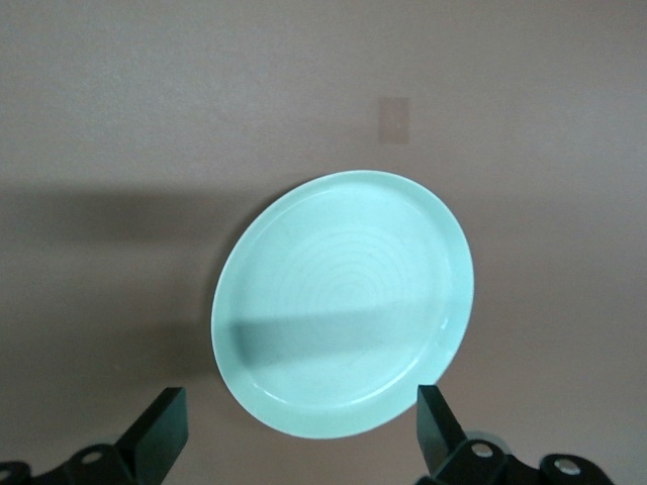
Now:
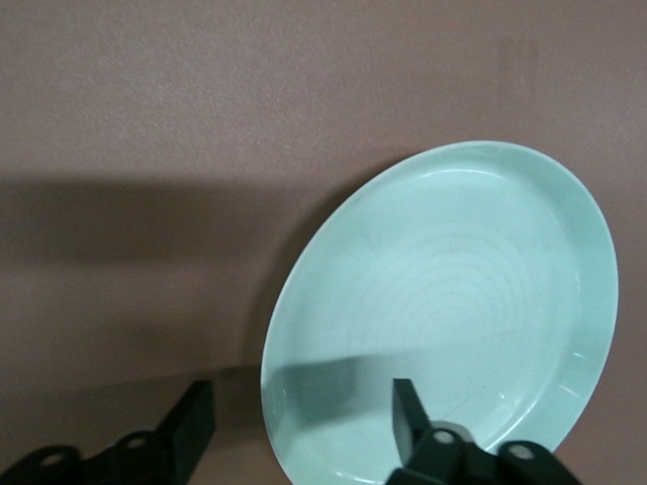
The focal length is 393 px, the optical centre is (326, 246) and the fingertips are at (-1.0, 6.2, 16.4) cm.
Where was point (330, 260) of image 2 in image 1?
[259, 247]
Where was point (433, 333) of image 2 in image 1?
[339, 302]
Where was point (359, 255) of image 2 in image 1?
[281, 245]
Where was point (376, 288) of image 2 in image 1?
[295, 268]
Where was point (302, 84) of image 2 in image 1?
[240, 132]
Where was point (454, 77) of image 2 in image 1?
[347, 124]
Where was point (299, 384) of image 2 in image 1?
[241, 336]
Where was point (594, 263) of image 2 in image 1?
[457, 252]
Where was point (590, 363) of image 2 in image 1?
[458, 323]
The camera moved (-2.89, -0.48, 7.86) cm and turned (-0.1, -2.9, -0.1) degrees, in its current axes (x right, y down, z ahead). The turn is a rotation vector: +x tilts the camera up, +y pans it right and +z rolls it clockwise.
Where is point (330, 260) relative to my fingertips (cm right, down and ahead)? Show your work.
Match in image 1: (259, 247)
Lens distortion: small
Without the rotation = (259, 247) rotated by (0.1, 2.9, 0.1) degrees = (279, 246)
Disparity in x = 279 - 330 = -51 px
Pixels from centre = 279 - 326 = -47 px
Depth = (focal length * move right - pixels from centre * move ahead) / disparity = (393 * (-2.89) - (-47) * 7.86) / (-51) = (-1135.77 - (-369.42)) / (-51) = -766.35 / (-51) = 15.0 cm
Right of the camera = (x - centre x) * depth / focal length = (330 - 326) * 15.0 / 393 = 0.2 cm
Down from the camera = (y - centre y) * depth / focal length = (260 - 246) * 15.0 / 393 = 0.5 cm
From the fingertips = (right, down, depth) - fingertips = (0.2, 0.5, 15.0) - (-1.0, 6.2, 16.4) = (1.2, -5.7, -1.4) cm
If I closed now, would that point be between the fingertips? no
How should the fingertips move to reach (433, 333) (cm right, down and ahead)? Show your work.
Match in image 1: (339, 302)
Lens distortion: small
Without the rotation = (339, 302) rotated by (0.1, 2.9, 0.1) degrees = (359, 302)
Disparity in x = 359 - 433 = -74 px
Pixels from centre = 359 - 326 = 33 px
Depth = (focal length * move right - pixels from centre * move ahead) / disparity = (393 * (-2.89) - 33 * 7.86) / (-74) = (-1135.77 - 259.38) / (-74) = -1395.15 / (-74) = 18.9 cm
Right of the camera = (x - centre x) * depth / focal length = (433 - 326) * 18.9 / 393 = 5.1 cm
Down from the camera = (y - centre y) * depth / focal length = (333 - 246) * 18.9 / 393 = 4.2 cm
From the fingertips = (right, down, depth) - fingertips = (5.1, 4.2, 18.9) - (-1.0, 6.2, 16.4) = (6.1, -2.0, 2.5) cm
If I closed now, would that point be between the fingertips? no
